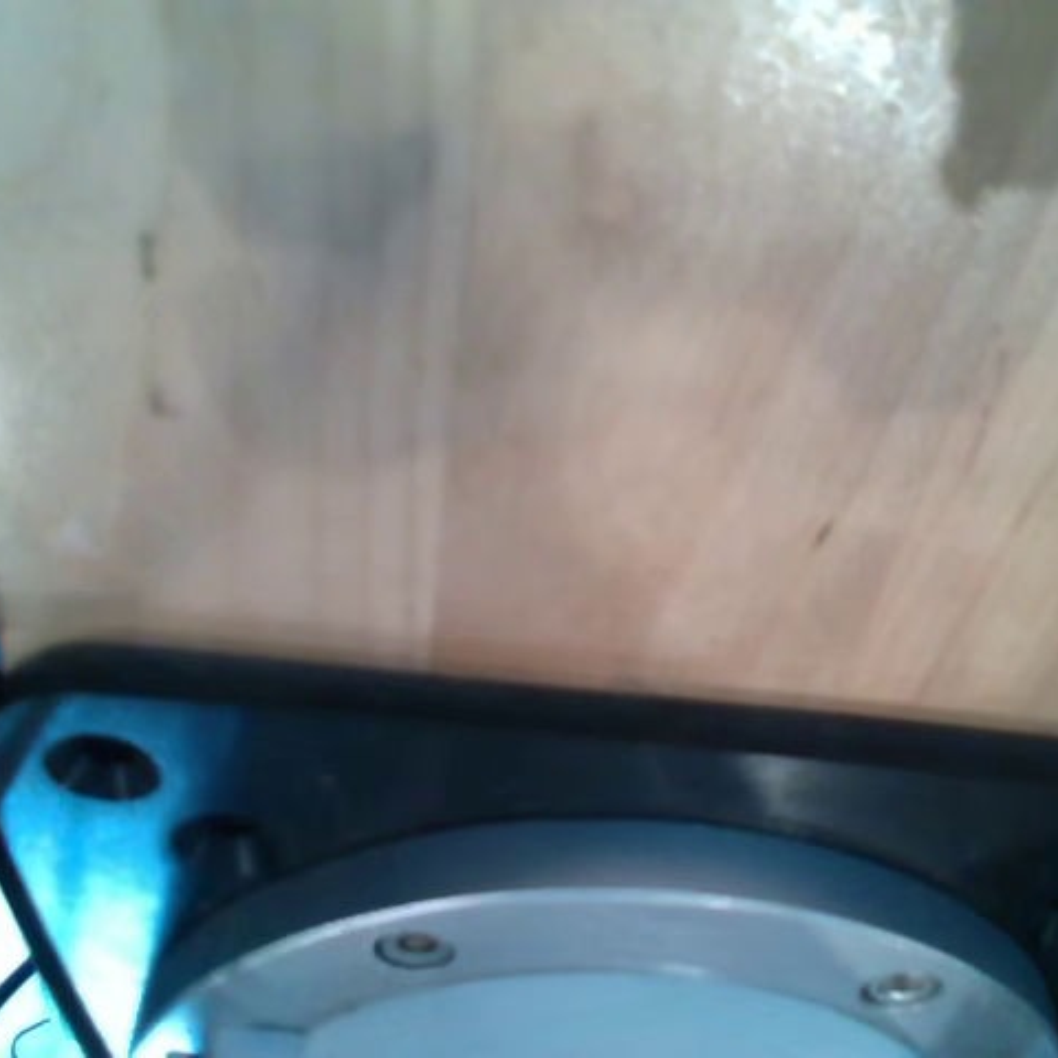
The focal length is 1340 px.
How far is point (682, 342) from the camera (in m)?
0.106
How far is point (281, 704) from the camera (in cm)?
13.1
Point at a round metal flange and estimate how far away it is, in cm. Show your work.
Location: (519, 937)
Opposite edges: (184, 940), (1008, 940)
Span in the image = 1008 − 184 = 824 px
Physical span ≈ 9.2 cm
Distance from the camera = focal length × physical span ÷ span in the image = 1340 × 9.2 ÷ 824 = 15.0 cm
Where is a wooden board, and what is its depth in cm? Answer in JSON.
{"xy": [754, 351], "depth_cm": 10.7}
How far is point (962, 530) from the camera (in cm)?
12.0
